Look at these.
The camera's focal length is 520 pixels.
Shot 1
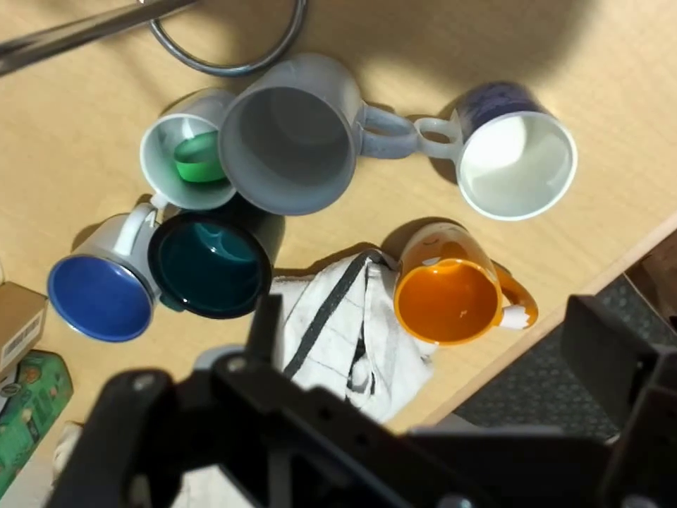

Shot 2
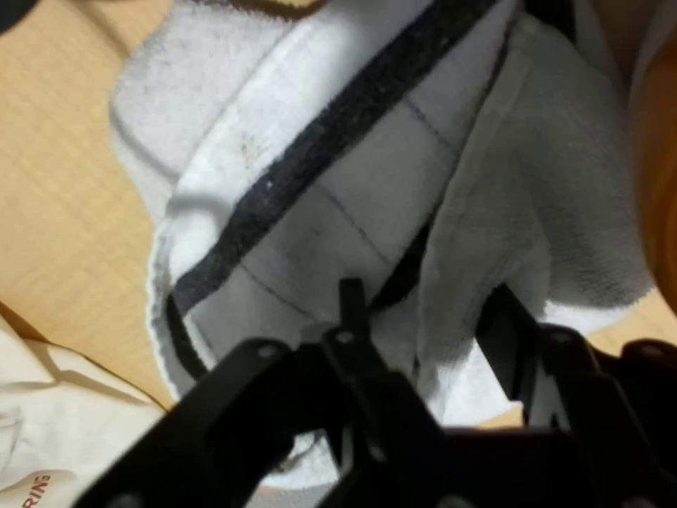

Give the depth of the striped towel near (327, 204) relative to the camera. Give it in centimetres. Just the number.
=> 15
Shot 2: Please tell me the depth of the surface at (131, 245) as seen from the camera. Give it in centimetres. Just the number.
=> 27
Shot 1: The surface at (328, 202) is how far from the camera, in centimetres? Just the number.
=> 35
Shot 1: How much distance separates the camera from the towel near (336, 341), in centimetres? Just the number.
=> 48
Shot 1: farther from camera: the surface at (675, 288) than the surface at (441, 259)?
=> Yes
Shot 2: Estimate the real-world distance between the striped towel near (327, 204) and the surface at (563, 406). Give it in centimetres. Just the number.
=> 8
